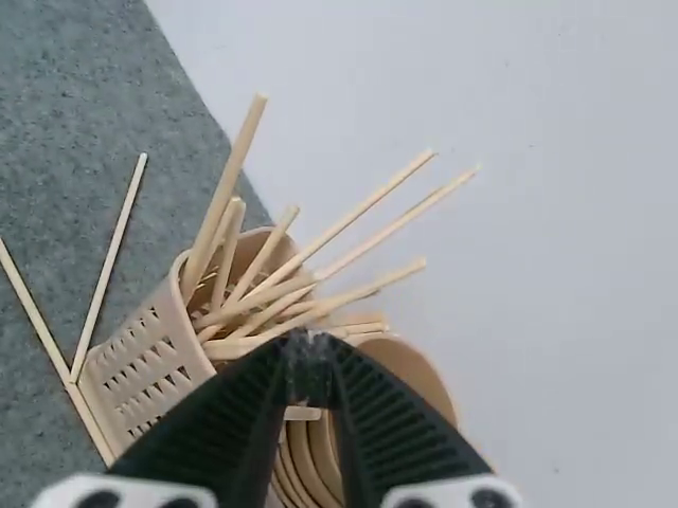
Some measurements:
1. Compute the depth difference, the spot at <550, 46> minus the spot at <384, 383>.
Just about 19.7 centimetres.
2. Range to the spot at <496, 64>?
It's about 32.5 centimetres away.
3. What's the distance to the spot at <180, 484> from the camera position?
The depth is 7.6 centimetres.
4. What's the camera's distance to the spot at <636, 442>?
That's 34.4 centimetres.
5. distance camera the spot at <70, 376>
29.8 centimetres or so.
